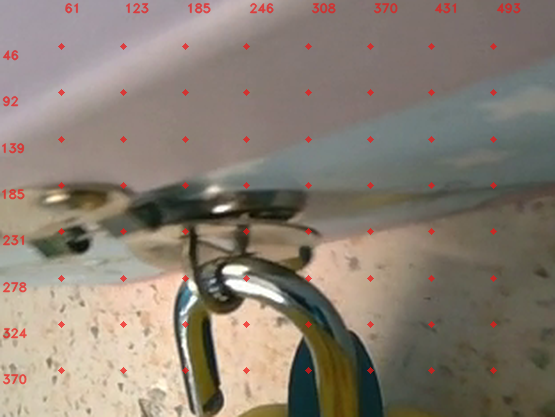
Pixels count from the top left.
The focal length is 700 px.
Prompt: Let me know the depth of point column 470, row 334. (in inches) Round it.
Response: 4

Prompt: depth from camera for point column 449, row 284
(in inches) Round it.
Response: 4

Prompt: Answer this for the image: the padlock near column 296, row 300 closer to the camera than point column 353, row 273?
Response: Yes

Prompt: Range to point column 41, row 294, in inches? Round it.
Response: 7

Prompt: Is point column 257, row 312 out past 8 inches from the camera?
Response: No

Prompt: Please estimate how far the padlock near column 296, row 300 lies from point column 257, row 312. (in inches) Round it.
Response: 2

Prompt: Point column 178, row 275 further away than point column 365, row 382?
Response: Yes

